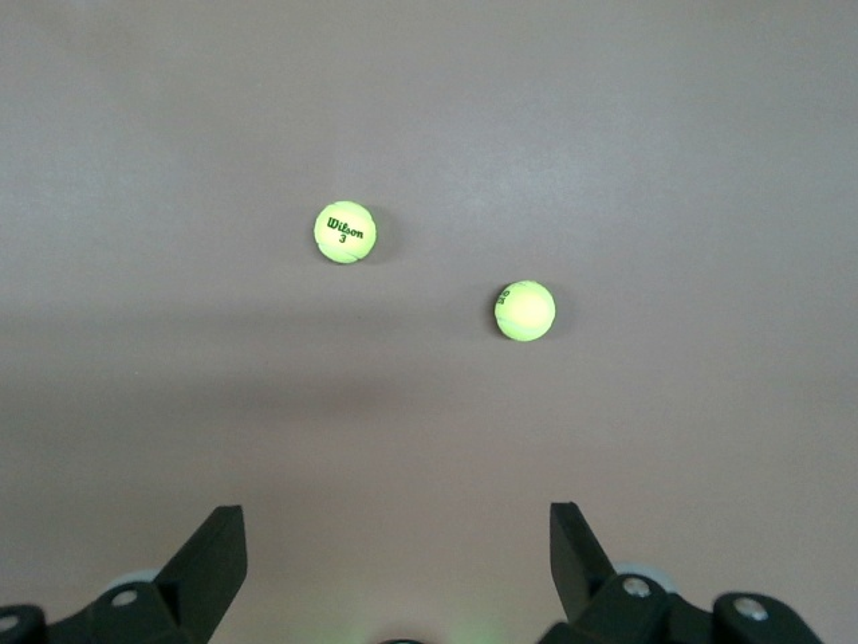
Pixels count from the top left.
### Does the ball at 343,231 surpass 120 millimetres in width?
no

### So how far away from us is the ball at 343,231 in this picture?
around 55.9 centimetres

